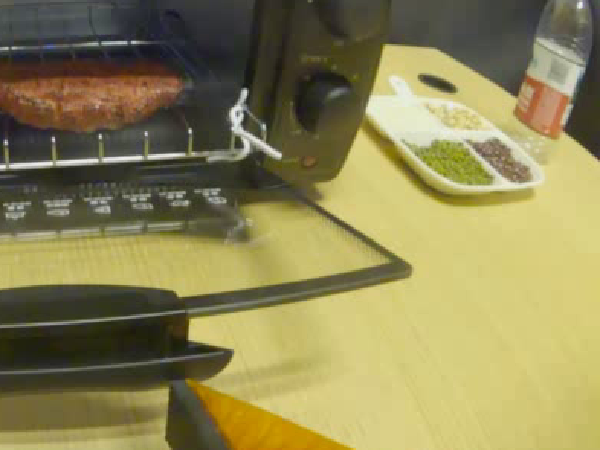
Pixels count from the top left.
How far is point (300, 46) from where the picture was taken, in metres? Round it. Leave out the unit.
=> 0.26
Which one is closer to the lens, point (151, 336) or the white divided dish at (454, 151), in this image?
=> point (151, 336)
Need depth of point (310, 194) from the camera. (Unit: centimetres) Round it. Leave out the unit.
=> 36
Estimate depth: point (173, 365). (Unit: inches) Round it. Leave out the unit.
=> 5
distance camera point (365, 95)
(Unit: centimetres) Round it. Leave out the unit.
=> 30
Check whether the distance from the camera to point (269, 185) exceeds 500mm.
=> Nope
